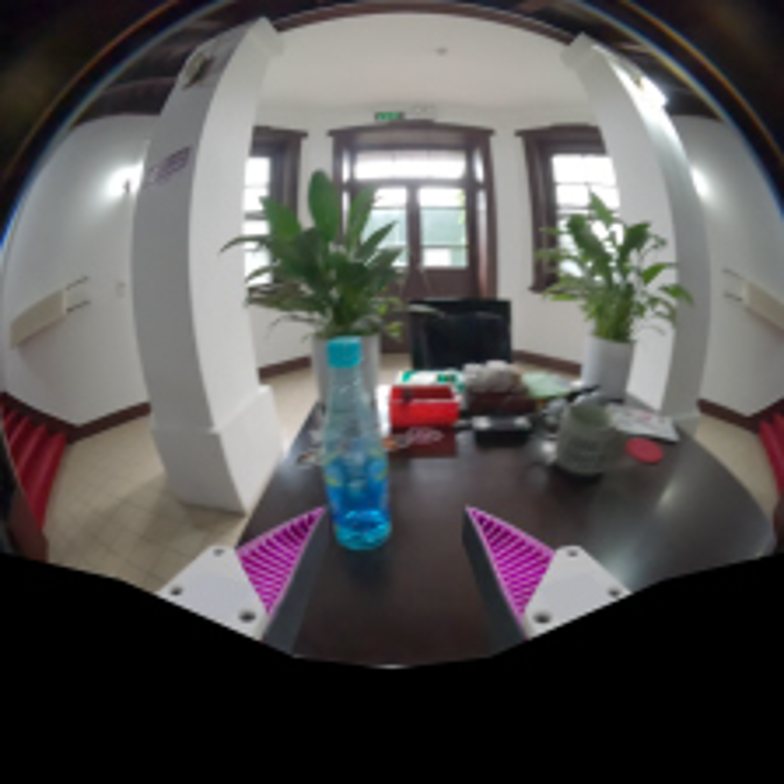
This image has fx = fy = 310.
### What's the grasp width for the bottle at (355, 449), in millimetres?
58

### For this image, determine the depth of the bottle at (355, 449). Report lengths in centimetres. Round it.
28

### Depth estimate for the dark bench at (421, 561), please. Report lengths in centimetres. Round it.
31

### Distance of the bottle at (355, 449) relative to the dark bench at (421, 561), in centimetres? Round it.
16

